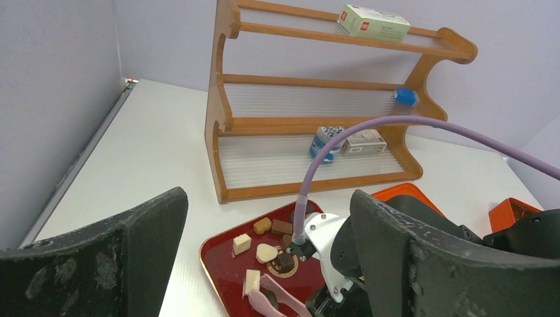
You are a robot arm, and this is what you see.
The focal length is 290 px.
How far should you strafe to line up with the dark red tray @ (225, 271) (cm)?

7.7 centimetres left

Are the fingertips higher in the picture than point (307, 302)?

yes

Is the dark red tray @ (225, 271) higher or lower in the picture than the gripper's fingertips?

lower

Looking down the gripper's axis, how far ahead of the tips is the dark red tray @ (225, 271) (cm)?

6.2 centimetres

